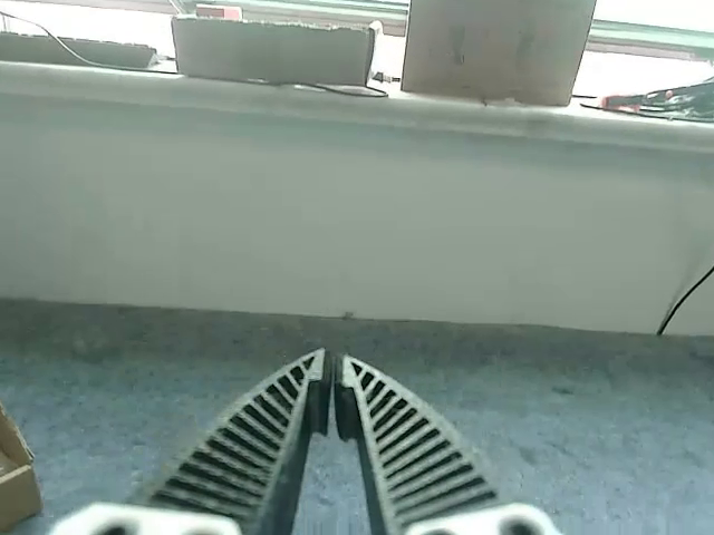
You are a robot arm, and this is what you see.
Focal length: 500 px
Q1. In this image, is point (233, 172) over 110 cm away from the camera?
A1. Nope.

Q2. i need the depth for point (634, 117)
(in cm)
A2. 50.8 cm.

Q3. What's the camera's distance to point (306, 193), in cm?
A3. 54.3 cm.

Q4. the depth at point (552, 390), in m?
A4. 0.506 m.

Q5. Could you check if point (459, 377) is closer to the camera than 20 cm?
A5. Nope.

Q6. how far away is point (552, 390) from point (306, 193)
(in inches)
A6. 12.9 in.

